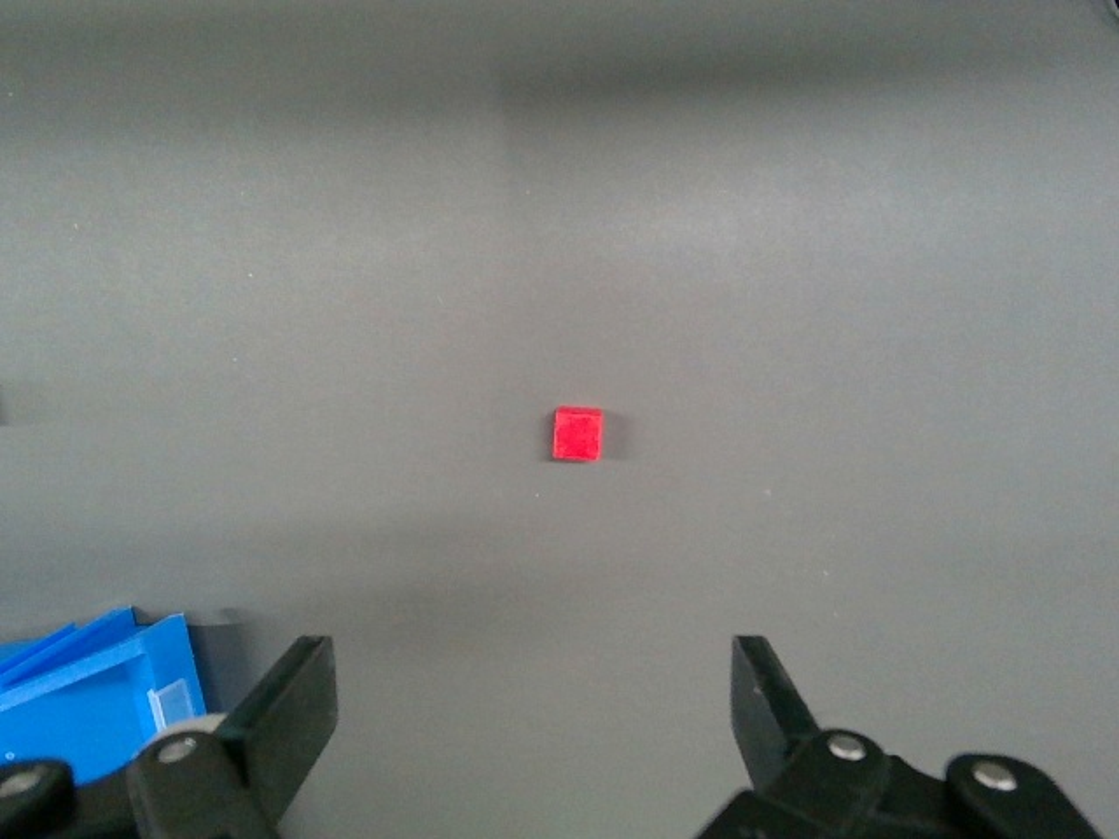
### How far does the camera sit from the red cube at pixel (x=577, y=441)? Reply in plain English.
The depth is 53.0 cm.

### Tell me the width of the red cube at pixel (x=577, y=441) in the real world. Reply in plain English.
Close to 3.5 cm.

